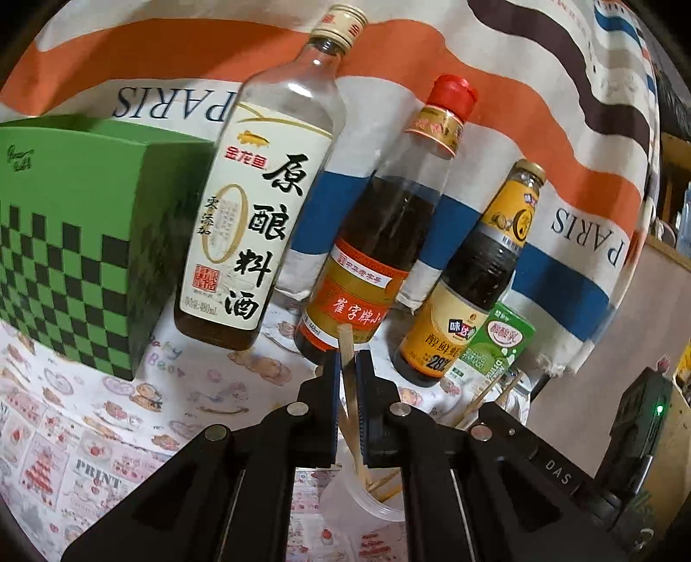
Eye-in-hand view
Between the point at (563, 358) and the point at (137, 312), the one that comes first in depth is the point at (137, 312).
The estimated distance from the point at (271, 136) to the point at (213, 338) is 14.1 centimeters.
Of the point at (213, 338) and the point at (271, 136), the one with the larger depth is the point at (213, 338).
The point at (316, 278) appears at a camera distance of 21.6 centimeters.
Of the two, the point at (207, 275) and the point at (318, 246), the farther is the point at (318, 246).
